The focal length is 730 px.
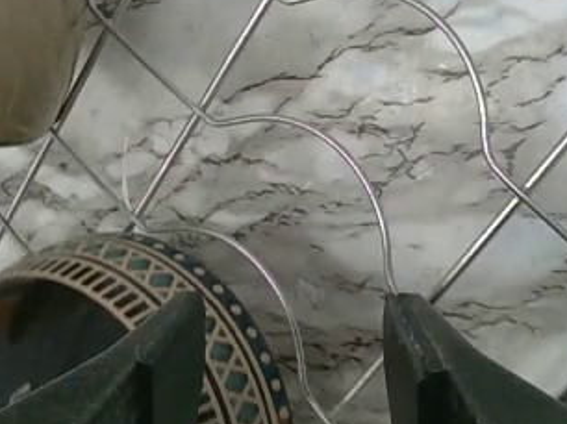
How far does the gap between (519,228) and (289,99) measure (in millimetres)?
84

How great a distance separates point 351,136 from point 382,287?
48 mm

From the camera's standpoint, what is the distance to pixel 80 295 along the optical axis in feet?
0.582

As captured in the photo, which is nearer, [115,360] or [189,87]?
[115,360]

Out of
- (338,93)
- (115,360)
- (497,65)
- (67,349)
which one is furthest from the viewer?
(338,93)

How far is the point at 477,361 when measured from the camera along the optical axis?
0.101m

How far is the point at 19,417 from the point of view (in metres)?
0.087

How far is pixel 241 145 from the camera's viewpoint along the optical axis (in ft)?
0.814

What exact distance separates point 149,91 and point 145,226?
49 millimetres

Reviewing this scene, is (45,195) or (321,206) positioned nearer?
(321,206)

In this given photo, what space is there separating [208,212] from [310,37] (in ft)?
0.230

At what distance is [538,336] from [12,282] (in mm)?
142

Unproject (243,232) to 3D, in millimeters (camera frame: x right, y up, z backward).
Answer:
(-13, -7, -251)

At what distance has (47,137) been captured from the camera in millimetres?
296

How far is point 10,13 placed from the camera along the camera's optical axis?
17.8 centimetres

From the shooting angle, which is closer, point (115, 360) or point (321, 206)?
point (115, 360)

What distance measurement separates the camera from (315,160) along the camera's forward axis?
0.234 m

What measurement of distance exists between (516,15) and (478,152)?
0.039m

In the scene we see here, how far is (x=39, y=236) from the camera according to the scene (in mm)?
302

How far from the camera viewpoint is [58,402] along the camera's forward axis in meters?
0.091

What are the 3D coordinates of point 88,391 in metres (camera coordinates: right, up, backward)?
(-0.025, -0.023, -0.094)

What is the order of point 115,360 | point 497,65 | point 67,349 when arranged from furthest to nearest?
point 497,65
point 67,349
point 115,360

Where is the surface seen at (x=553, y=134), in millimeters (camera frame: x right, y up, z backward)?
(74, 21, -196)
